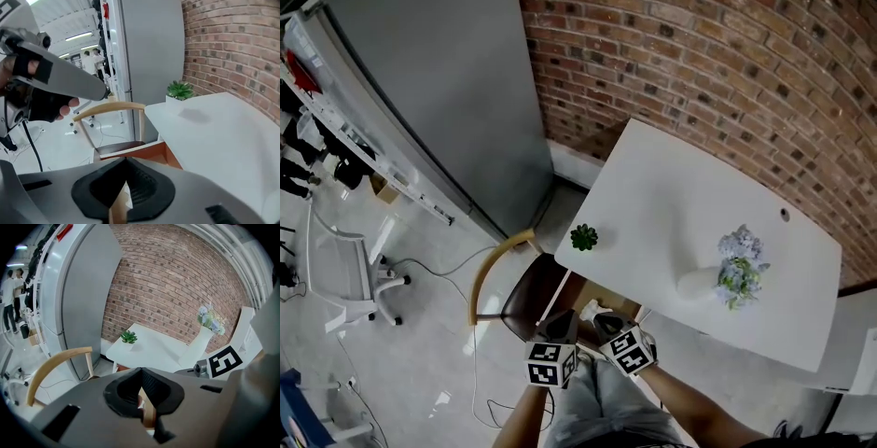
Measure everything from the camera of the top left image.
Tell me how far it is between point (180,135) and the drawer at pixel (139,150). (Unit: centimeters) 19.9 centimeters
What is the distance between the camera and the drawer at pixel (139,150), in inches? 12.6 inches
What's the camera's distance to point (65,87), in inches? 2.3 inches
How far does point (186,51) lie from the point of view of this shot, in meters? 0.659 meters
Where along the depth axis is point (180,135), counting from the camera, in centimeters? 17.6 centimeters
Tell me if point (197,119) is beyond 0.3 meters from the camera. no
